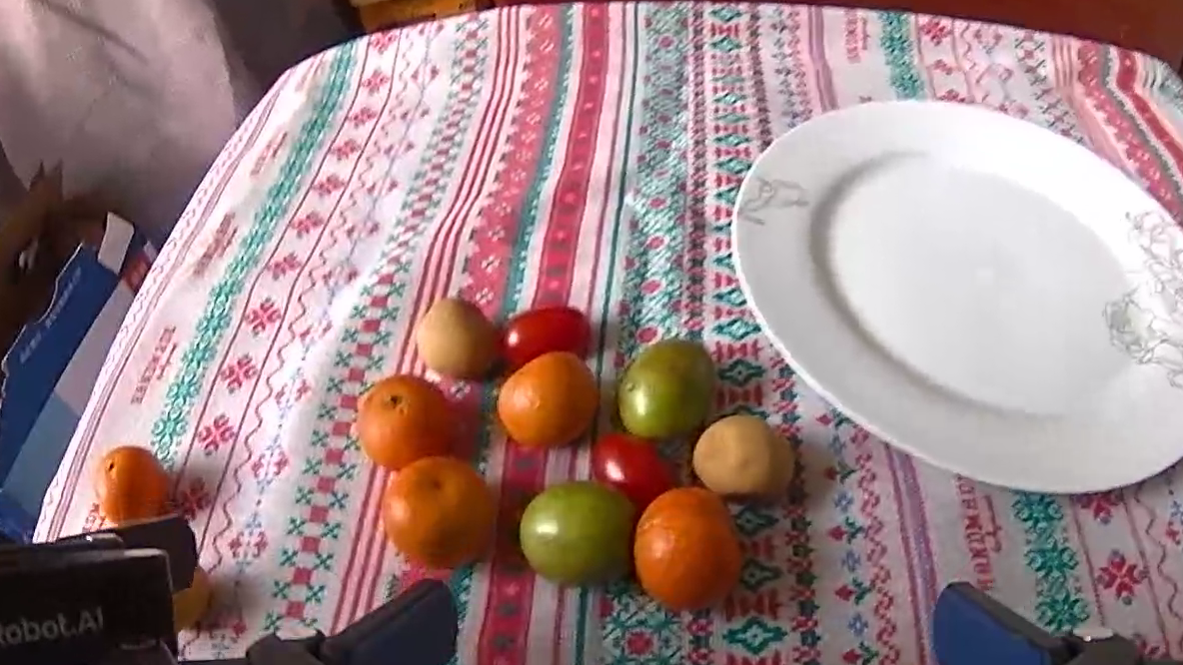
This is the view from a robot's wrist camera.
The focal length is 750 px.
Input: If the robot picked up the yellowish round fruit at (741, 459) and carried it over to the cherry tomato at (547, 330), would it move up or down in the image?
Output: up
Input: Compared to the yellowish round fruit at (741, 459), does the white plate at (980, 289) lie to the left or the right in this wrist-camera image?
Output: right
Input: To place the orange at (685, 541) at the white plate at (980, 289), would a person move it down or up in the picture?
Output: up
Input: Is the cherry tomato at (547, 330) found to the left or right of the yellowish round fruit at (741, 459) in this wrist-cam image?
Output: left
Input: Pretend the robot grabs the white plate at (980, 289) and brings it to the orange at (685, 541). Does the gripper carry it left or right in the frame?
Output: left
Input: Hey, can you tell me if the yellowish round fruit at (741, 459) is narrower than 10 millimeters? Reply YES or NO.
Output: NO
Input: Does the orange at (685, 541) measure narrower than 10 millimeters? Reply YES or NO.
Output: NO
